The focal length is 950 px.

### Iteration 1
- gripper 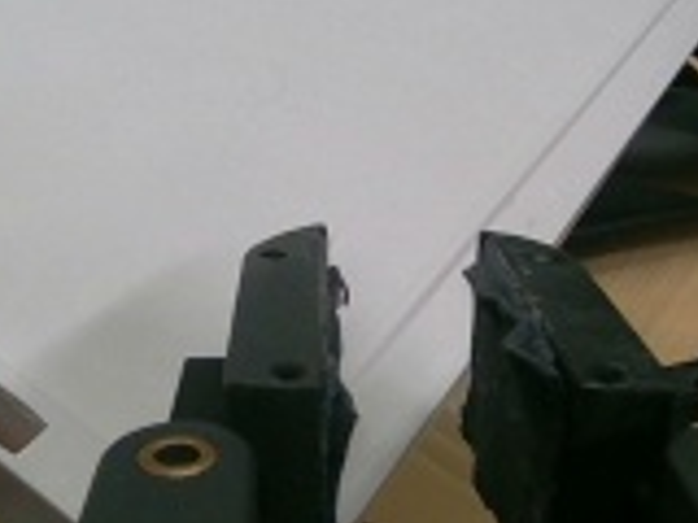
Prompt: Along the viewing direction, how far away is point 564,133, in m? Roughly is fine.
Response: 0.16


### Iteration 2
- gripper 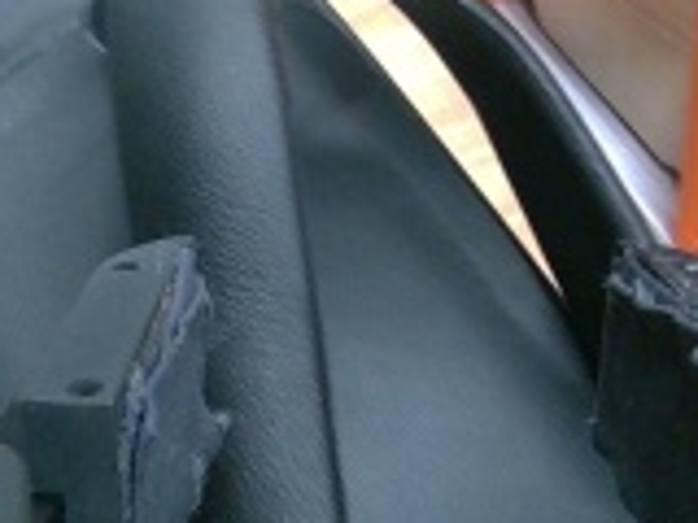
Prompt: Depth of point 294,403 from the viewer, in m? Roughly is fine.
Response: 0.10

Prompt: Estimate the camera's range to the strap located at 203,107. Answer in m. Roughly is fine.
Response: 0.12

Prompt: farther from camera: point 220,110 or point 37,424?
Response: point 220,110

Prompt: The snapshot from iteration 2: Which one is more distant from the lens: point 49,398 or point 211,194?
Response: point 211,194

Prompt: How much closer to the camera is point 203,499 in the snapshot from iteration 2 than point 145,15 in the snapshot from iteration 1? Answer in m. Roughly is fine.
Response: 0.05

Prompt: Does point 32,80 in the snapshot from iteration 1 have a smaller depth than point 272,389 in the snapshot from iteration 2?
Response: No

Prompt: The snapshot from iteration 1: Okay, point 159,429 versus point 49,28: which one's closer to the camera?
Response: point 159,429

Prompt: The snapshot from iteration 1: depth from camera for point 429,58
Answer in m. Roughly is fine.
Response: 0.16

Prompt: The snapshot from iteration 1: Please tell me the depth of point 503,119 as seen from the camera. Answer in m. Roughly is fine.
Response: 0.16

